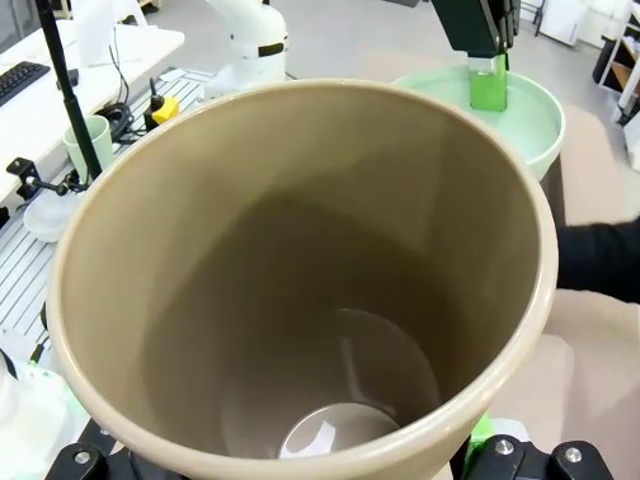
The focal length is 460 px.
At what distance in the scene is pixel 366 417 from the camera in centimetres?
16.2

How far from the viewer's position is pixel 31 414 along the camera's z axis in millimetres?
465

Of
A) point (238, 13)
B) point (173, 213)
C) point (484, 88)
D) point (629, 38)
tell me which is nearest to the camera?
point (173, 213)

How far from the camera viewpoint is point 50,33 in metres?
0.50

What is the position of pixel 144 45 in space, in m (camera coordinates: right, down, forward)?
(-0.483, -0.537, 1.129)

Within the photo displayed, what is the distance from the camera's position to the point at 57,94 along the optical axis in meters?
0.96

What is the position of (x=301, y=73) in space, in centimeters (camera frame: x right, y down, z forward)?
(-10.8, -97.7, 257.7)

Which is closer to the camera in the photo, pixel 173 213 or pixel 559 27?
pixel 173 213

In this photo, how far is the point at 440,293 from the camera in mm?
129

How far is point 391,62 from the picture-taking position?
3.206 ft

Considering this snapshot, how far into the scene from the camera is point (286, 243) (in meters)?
0.14

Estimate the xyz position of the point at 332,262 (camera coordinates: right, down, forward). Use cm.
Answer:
(0.4, 0.7, 14.6)

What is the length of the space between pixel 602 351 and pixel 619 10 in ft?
13.51

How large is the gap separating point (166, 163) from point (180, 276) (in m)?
0.03

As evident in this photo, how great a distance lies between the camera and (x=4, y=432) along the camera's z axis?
1.369ft

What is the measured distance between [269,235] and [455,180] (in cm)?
5.8

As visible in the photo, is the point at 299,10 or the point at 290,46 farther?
the point at 299,10

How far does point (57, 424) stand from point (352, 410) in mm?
556

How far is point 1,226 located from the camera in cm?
77.6

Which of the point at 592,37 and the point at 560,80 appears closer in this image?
the point at 560,80

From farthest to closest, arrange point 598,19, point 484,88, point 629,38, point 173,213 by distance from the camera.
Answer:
point 598,19
point 629,38
point 484,88
point 173,213

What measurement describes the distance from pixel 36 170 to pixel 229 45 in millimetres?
2257

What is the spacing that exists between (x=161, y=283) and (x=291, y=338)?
0.06 meters
